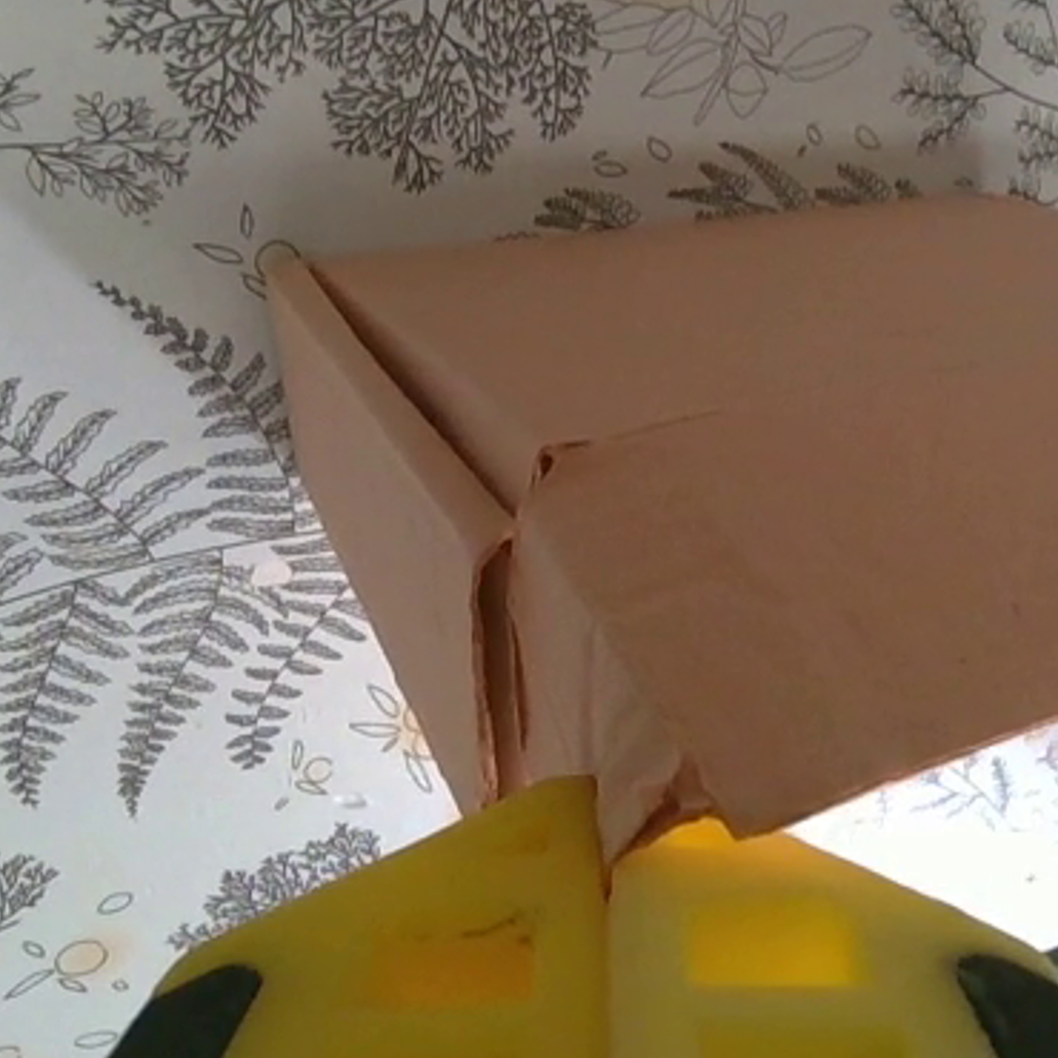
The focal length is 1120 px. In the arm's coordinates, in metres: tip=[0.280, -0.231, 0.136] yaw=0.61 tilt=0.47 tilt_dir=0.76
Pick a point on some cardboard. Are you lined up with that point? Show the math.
Cardboard: at (733, 518)
Going straight down, the gripper lands at: (500, 688)
Gap right in the picture: about 0.017 m
Gap up in the picture: about 0.021 m
Picture right, in the arm's axes = (cos(yaw), sin(yaw)) = (cos(0.61), sin(0.61)) = (0.820, 0.573)
Picture up, in the arm's axes = (-sin(yaw), cos(yaw)) = (-0.573, 0.820)
Move = gap right * picture right + gap up * picture up = 0.017 * (0.820, 0.573) + 0.021 * (-0.573, 0.820) = (0.002, 0.027) m
New position = tip + move = (0.280, -0.231) + (0.002, 0.027) = (0.282, -0.204) m
Distance to move = sqrt(0.002^2 + 0.027^2) = 0.027 m
Lined up (within 0.02 m)? 0.027 >= 0.02, so no
